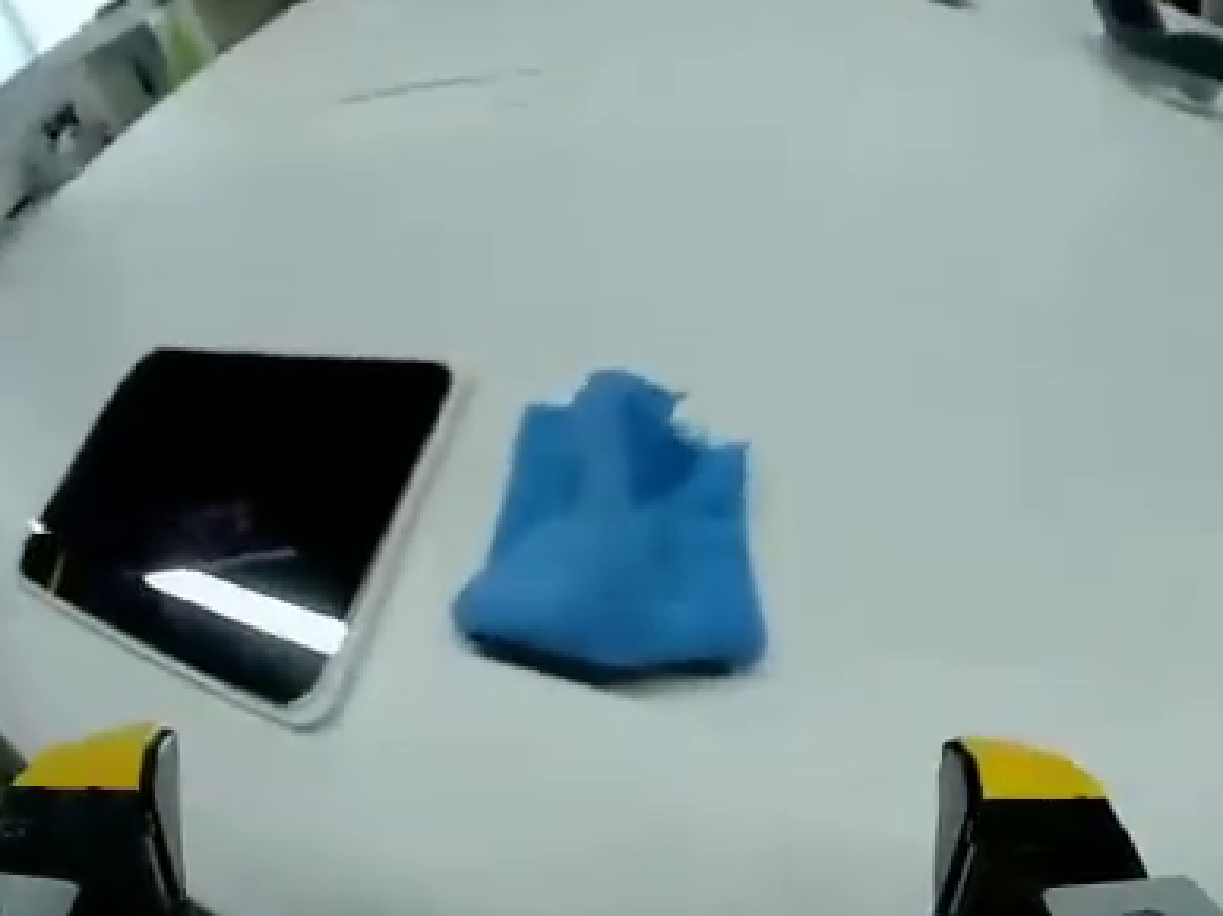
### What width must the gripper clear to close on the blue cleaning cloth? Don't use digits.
Eight centimetres.

